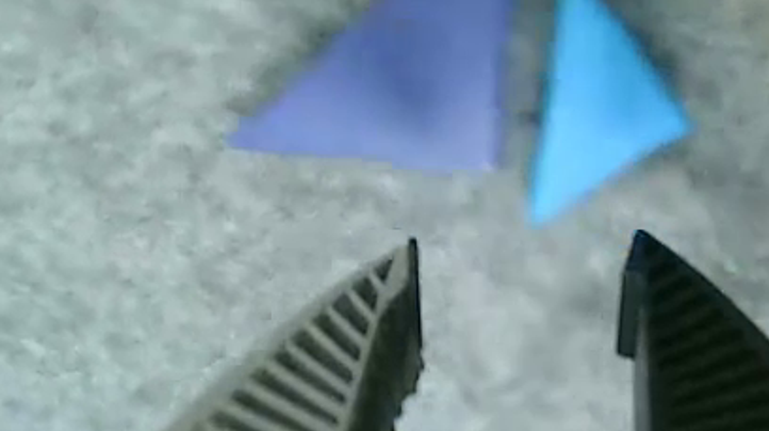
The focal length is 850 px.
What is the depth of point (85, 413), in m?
0.180
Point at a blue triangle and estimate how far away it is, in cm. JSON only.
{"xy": [402, 93], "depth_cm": 13.6}
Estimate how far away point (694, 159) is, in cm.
15.6
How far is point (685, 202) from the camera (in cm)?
16.0
